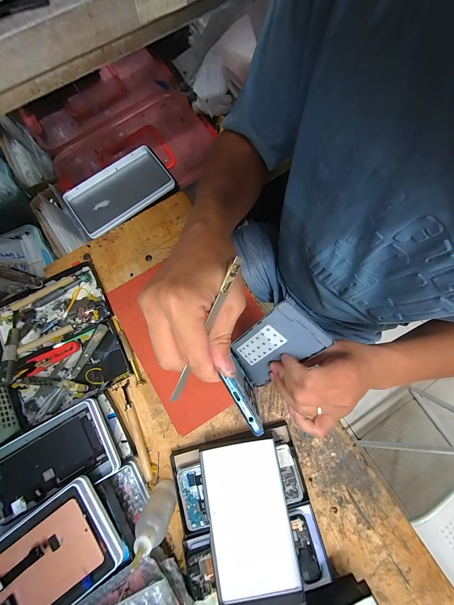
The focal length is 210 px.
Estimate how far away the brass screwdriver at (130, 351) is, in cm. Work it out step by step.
Edges: (112, 317), (142, 385)
True size across the view ≈ 11.5 cm
Size in the image = √((142 - 112)² + (385 - 317)²) = 74 px
Distance from the camera = focal length · true size / size in the image = 210 · 11.5 / 74 = 32.6 cm
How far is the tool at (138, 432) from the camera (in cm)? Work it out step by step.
Edges: (123, 385), (150, 482)
True size across the view ≈ 14.7 cm
Size in the image = √((150 - 123)² + (482 - 385)²) = 101 px
Distance from the camera = focal length · true size / size in the image = 210 · 14.7 / 101 = 30.6 cm
